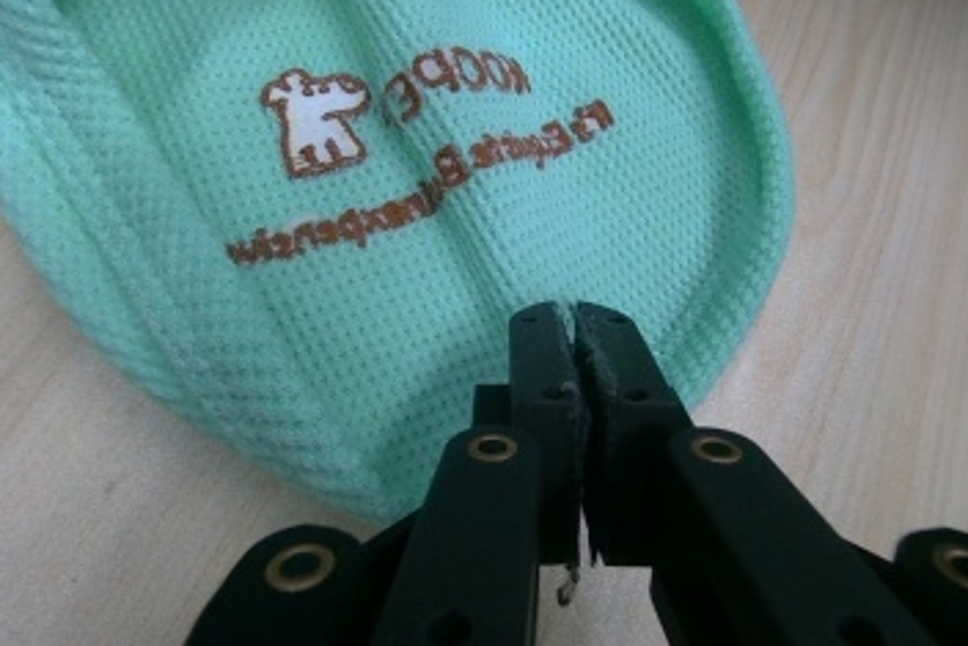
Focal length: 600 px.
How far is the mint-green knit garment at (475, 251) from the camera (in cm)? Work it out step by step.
True size ≈ 13.7 cm
Edge pixels: (26, 251), (782, 251)
Size in the image = 782 - 26 = 756 px
Depth = focal length × true size / size in the image = 600 × 13.7 / 756 = 10.9 cm
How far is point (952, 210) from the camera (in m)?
0.15
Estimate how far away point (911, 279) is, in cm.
14.3
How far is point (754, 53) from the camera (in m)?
0.14
